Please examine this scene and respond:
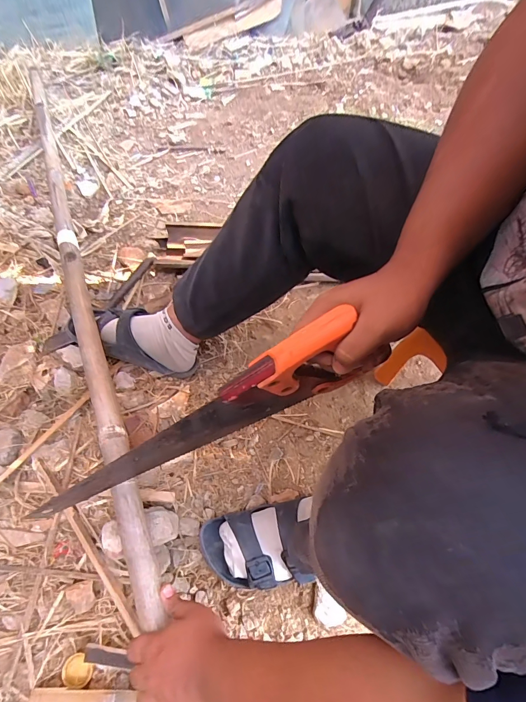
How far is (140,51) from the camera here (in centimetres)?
191.4

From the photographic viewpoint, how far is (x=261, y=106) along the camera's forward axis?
166.4cm

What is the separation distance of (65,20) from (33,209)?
167.7 centimetres

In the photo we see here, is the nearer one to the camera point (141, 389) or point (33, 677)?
point (33, 677)

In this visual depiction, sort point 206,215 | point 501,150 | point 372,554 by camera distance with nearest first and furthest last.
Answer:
point 372,554
point 501,150
point 206,215

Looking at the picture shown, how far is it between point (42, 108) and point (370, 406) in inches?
63.69

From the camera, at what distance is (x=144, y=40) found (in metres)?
1.963

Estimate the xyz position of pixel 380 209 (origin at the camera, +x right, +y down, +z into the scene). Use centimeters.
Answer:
(13.9, -16.5, 46.0)

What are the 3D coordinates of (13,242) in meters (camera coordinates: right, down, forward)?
(-0.689, -0.286, 0.925)

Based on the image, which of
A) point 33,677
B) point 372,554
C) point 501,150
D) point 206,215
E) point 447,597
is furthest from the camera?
point 206,215

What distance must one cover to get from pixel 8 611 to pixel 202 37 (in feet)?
8.508

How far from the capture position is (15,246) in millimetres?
923

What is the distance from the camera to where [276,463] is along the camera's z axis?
61.3cm

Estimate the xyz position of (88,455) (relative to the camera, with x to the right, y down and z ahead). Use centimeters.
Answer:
(-31.6, 19.3, 57.2)

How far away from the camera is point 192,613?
0.356 meters

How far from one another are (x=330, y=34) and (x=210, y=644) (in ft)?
8.957

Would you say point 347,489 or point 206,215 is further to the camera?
point 206,215

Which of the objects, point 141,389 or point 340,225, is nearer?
point 340,225

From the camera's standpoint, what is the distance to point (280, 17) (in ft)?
7.270

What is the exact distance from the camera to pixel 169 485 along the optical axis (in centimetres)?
54.9

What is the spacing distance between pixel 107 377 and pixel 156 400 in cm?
11.3

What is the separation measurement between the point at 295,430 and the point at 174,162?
3.741 ft

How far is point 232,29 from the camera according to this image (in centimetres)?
212.5
